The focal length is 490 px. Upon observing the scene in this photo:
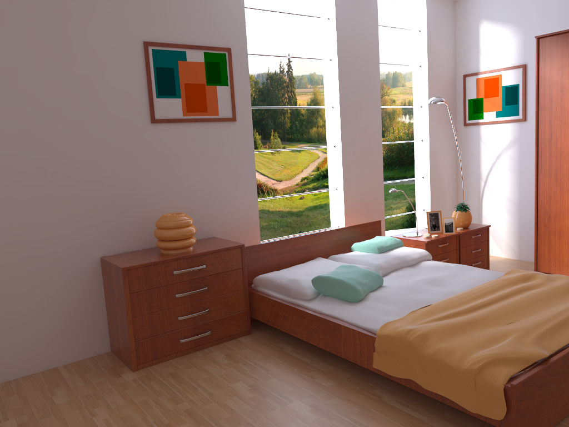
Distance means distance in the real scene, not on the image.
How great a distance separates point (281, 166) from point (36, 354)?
3980mm

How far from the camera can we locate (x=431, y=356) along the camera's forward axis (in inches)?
85.1

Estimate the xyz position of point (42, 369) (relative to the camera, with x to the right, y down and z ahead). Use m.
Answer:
(-1.44, 0.93, 2.94)

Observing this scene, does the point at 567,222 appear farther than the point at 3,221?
Yes

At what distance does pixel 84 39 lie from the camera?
294 cm

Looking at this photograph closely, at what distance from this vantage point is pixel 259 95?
6110 mm

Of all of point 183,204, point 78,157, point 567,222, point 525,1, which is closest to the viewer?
point 78,157

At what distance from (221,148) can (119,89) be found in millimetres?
808

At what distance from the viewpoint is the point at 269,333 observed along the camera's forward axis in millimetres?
3316

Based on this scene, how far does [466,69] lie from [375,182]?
5.36 ft

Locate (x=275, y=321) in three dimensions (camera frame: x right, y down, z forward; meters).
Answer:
(-0.06, 0.69, 3.14)

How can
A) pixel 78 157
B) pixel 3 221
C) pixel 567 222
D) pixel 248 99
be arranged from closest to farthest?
pixel 3 221, pixel 78 157, pixel 248 99, pixel 567 222

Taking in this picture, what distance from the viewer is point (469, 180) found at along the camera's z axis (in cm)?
514

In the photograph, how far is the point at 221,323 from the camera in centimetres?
318

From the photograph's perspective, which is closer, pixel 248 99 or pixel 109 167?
pixel 109 167

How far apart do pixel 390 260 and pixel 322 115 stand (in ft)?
11.1

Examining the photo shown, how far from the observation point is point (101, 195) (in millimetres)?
3071

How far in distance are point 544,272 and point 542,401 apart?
97.8 inches

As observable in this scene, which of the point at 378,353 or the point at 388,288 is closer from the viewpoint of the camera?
the point at 378,353

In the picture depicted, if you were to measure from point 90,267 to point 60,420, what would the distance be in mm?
961

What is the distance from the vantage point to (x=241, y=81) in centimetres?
360

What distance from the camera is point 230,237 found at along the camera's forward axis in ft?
12.0

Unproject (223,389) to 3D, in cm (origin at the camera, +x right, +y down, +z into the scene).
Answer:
(-32, 92, 258)
